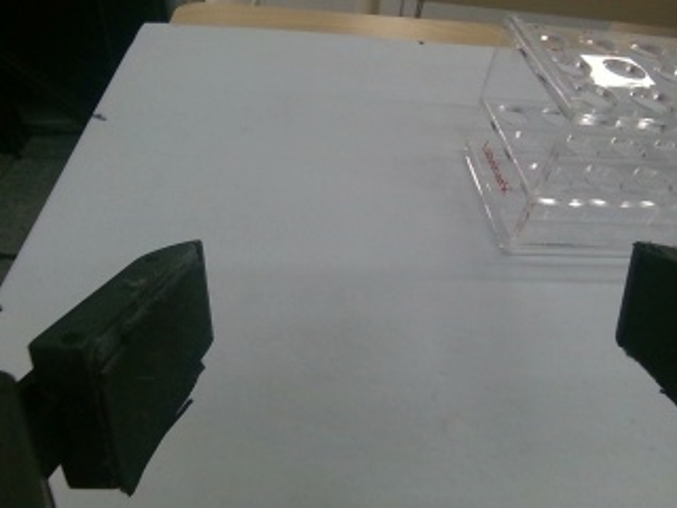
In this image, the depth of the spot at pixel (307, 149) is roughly 9.7 inches.
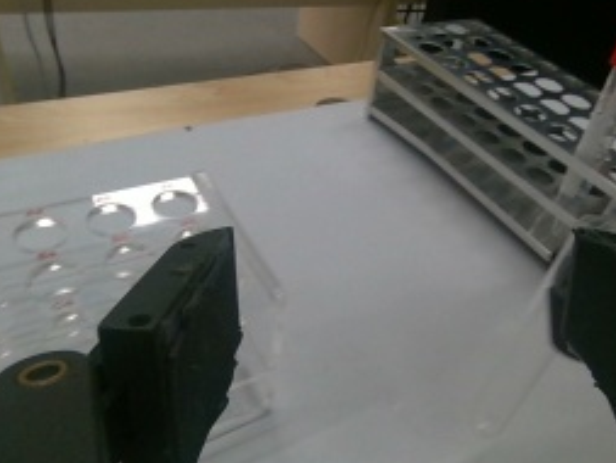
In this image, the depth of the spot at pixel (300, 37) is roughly 92.7 inches.
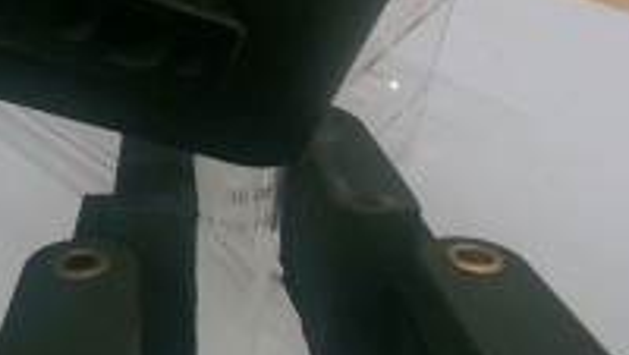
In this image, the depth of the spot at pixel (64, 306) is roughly 2.5 inches.
